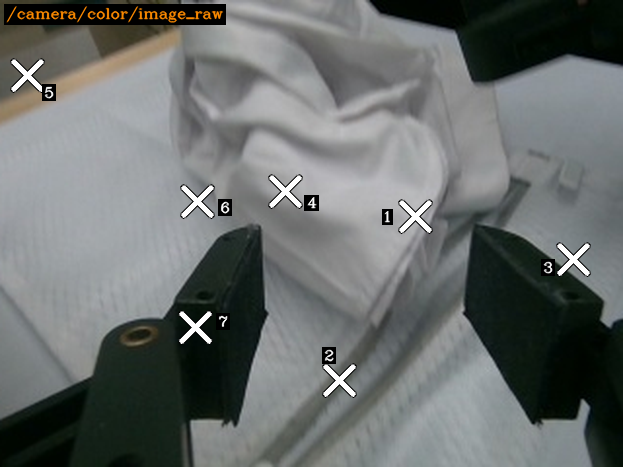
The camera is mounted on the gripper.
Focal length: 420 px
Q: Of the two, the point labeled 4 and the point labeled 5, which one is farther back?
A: The point labeled 5.
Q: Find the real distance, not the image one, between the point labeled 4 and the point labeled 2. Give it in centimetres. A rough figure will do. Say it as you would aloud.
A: Nine centimetres.
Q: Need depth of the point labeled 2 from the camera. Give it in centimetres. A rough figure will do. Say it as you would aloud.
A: Nineteen centimetres.
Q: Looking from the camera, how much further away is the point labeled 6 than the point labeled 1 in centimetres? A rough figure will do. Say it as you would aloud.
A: Nine centimetres.
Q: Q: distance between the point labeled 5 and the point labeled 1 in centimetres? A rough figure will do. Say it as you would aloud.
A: Two hundred one centimetres.
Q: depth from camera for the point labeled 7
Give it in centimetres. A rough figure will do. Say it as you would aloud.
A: Seven centimetres.
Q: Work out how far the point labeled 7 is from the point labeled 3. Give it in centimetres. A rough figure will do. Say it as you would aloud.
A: Twenty-two centimetres.
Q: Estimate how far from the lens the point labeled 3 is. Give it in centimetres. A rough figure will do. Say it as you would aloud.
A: Twenty-two centimetres.
